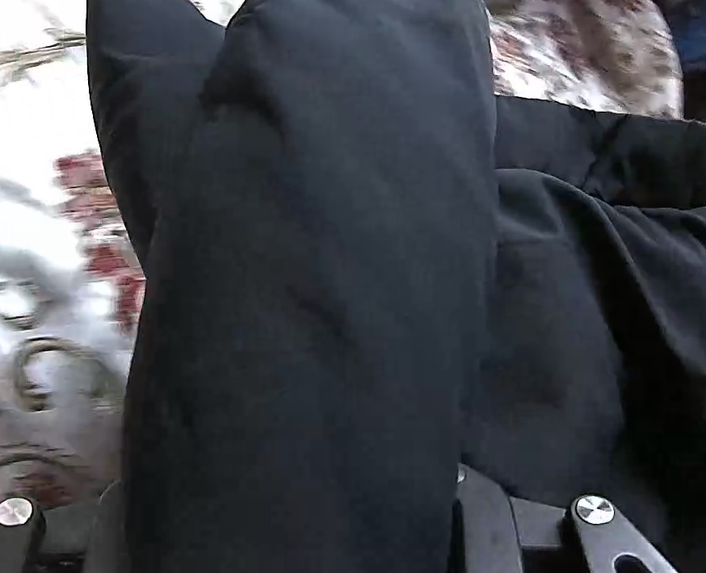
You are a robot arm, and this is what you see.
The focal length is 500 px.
Seen from the camera, the point at <59, 462> lies at a depth of nineteen centimetres.
The estimated depth of the point at <51, 229> from the camera is twenty-two centimetres.
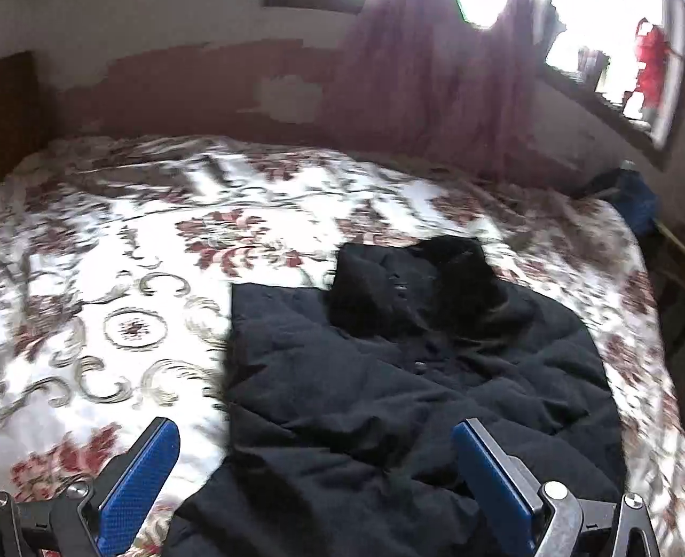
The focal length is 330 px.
Seen from the camera, the point at <215, 342> lies at a depth of thirty-two centimetres.
The estimated depth of the point at <274, 327> from the camera is twenty-nine centimetres.
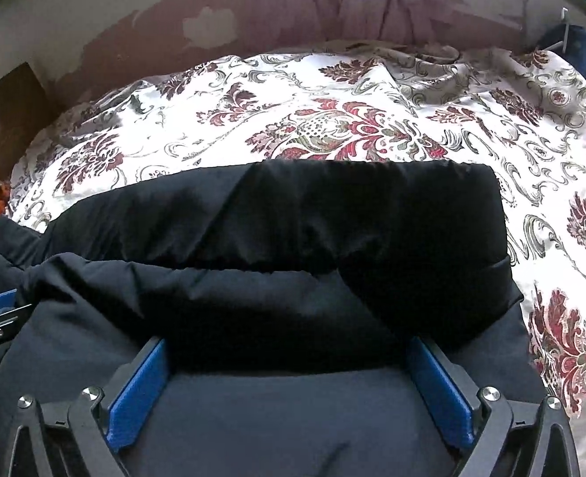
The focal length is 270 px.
Seen from the camera, the point at <103, 276> lies at a depth of ten centimetres.
The estimated depth of the point at <106, 140> from the camera is thirty-nine centimetres.
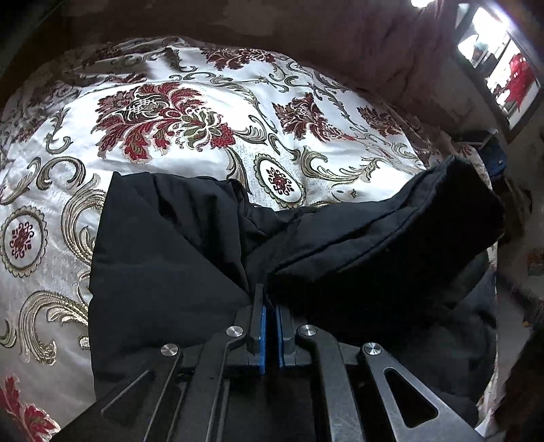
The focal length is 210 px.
Seen from the camera, the point at <181, 99> lies at a depth of twenty-one centimetres.
The estimated depth of the point at <309, 272> from the camera is ten centimetres.
